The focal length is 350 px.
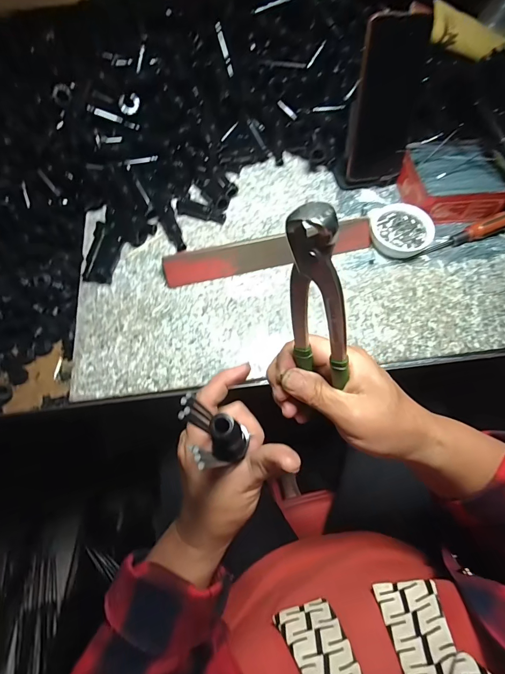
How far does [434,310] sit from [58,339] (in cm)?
44.6

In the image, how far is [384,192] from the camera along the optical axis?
1.625ft

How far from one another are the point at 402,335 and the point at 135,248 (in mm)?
345

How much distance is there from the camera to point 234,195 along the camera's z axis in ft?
1.581

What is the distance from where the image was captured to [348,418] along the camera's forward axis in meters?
0.239

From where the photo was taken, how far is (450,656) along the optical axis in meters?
0.199

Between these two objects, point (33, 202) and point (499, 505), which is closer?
point (499, 505)

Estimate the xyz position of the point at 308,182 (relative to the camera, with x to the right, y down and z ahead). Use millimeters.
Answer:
(81, -225, 502)

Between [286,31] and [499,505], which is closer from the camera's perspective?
[499,505]

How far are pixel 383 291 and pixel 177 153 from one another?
33.1 centimetres

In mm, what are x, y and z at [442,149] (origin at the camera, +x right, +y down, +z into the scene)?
(256, -252, 470)

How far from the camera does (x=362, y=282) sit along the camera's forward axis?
426mm

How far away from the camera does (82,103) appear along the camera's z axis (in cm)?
44.3

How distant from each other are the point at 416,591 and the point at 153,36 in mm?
689

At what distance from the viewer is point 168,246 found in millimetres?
447

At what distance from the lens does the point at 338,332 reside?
8.47 inches

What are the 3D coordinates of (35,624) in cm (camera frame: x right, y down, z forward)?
(-57.9, 76.2, 91.4)

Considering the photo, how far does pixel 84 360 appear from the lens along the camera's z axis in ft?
1.235

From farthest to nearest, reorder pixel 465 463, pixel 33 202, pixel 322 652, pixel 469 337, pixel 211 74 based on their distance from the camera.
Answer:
pixel 211 74 → pixel 33 202 → pixel 469 337 → pixel 465 463 → pixel 322 652

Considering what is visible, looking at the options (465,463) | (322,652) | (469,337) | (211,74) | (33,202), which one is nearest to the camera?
(322,652)

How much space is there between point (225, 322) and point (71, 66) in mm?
419

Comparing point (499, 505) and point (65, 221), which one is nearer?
point (499, 505)

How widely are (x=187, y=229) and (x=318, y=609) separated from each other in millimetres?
416
